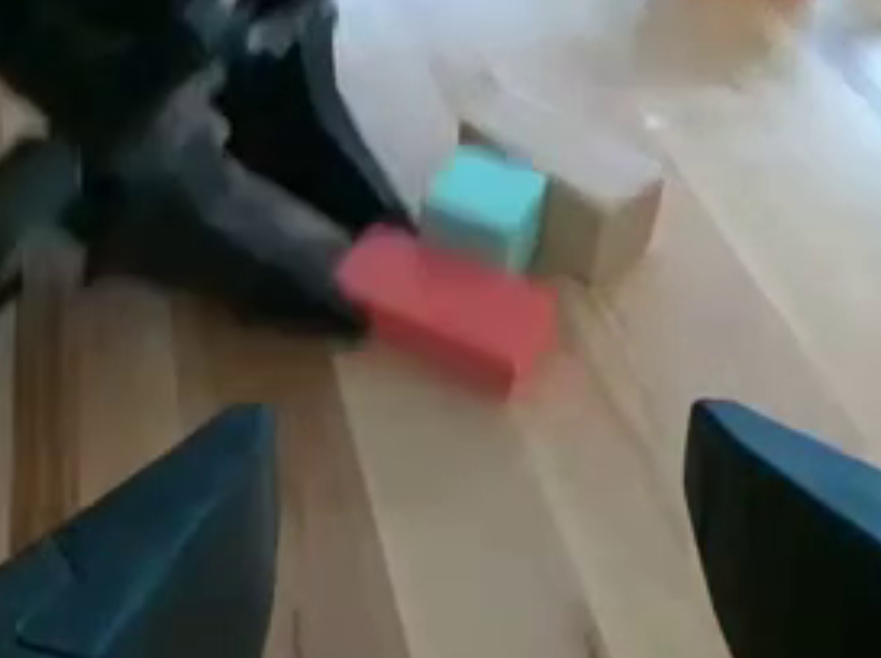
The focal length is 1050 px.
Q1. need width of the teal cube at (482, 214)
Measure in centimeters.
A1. I'd say 3 cm.

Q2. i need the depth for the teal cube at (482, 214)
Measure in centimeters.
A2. 30 cm.

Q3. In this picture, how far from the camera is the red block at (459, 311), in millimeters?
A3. Roughly 292 mm.

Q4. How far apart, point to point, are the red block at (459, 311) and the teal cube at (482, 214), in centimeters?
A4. Looks like 3 cm.

